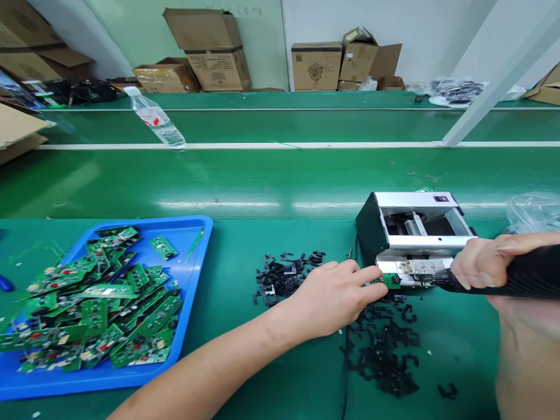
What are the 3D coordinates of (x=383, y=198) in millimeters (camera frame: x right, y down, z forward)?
(168, -25, 274)

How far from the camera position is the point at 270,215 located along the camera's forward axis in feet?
1.540

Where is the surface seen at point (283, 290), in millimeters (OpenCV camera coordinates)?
(8, 195, 337)

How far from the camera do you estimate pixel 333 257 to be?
1.199 ft

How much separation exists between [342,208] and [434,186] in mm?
298

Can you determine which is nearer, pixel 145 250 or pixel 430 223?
pixel 430 223

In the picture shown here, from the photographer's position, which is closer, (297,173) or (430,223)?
(430,223)

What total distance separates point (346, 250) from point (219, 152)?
2.117 feet

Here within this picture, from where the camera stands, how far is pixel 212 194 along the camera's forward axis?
0.550m

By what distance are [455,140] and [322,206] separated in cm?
59.4

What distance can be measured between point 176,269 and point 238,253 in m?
0.121

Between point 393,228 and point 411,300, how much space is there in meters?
0.172

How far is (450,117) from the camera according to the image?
0.847 meters

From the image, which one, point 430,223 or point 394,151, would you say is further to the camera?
point 394,151

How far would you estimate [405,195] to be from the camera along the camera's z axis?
0.269 meters

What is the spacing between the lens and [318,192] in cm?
50.2

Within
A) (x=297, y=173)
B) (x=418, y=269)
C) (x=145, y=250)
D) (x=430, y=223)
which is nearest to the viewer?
(x=418, y=269)

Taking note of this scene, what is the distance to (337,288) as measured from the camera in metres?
0.207

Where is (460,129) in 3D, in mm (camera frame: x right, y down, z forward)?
(580, -345, 508)

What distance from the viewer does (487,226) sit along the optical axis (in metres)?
0.358

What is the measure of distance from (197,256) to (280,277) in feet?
0.557

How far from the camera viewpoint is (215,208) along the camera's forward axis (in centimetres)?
51.1

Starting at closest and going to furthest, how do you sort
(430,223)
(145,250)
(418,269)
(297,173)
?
(418,269), (430,223), (145,250), (297,173)
